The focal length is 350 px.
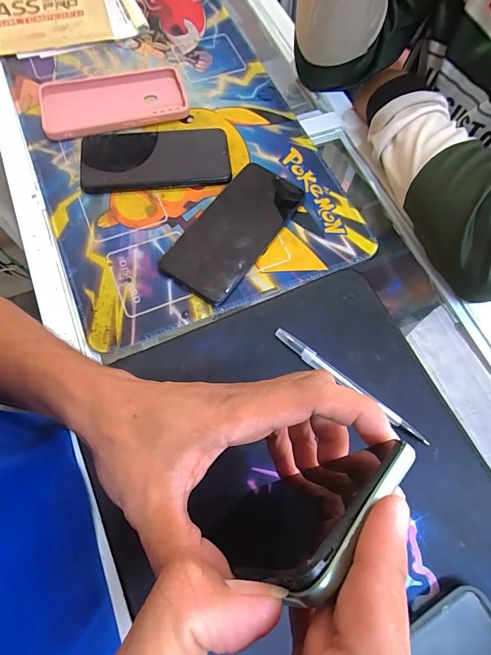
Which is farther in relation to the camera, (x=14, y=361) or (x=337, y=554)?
(x=14, y=361)

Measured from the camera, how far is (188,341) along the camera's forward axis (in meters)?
0.32

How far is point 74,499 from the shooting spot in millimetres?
241

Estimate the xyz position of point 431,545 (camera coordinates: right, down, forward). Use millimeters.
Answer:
(142, 166, 258)

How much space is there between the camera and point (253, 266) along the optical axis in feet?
1.12

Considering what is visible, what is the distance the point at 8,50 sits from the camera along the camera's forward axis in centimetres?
42.2

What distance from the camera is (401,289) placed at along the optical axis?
59.0 centimetres

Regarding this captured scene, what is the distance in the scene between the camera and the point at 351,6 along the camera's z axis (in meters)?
0.34

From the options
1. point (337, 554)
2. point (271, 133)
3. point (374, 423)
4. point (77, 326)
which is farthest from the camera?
point (271, 133)

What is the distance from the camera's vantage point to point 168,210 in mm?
365

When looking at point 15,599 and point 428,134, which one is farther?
point 428,134

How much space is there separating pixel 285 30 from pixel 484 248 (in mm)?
419

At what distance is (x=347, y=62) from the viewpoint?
1.292 feet

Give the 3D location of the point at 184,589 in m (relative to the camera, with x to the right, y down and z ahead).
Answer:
(-0.018, 0.077, 0.099)

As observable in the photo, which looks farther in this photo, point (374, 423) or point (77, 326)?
point (77, 326)

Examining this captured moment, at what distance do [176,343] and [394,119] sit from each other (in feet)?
1.02

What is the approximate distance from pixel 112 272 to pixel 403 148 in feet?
1.03

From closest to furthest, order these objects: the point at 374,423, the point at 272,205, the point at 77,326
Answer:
the point at 374,423, the point at 77,326, the point at 272,205

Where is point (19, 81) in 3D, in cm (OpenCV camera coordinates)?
(-26.1, -28.3, 41.0)

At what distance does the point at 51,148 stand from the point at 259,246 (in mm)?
255

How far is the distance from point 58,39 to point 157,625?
595 mm

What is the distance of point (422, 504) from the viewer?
269 millimetres

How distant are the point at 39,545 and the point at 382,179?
445mm
